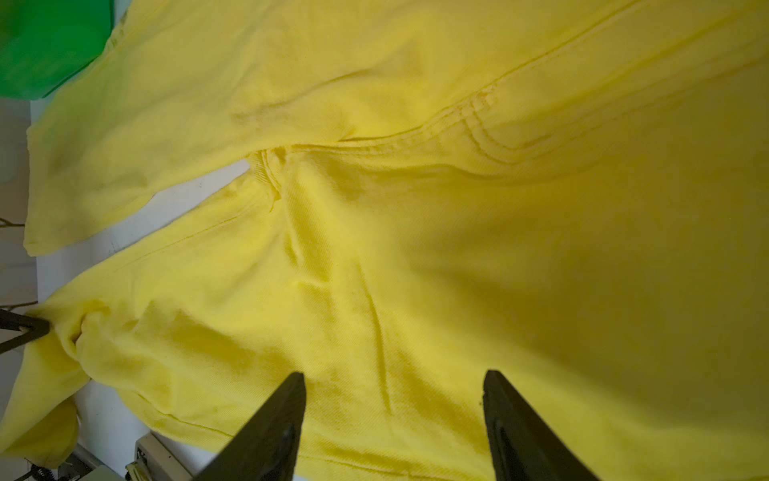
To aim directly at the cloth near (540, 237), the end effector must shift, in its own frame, up.
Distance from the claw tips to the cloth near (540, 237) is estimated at 0.089 m.
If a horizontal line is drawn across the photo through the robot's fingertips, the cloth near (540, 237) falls above it.
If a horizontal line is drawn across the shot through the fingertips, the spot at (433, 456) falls below it.
